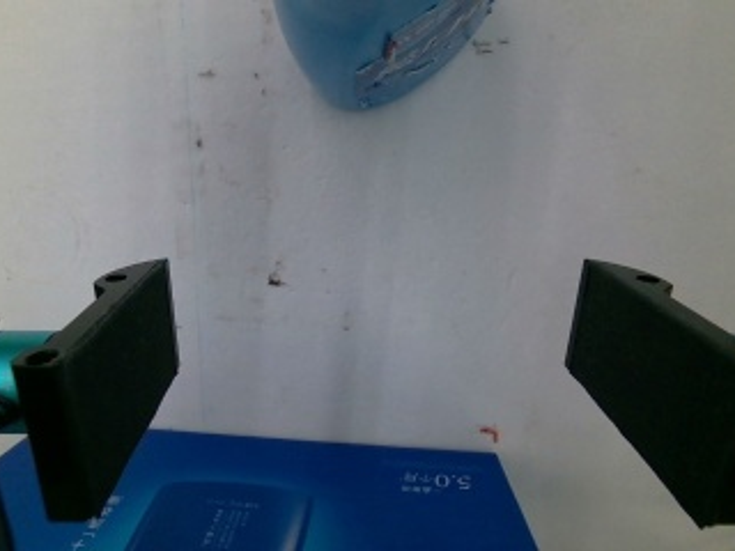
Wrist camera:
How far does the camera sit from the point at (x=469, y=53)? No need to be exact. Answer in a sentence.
In this image, the depth of the point at (x=469, y=53) is roughly 23cm.
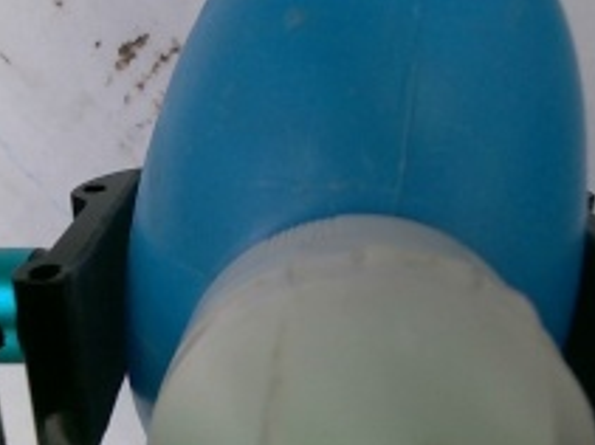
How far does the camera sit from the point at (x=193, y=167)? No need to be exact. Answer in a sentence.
In this image, the depth of the point at (x=193, y=167) is roughly 8cm.
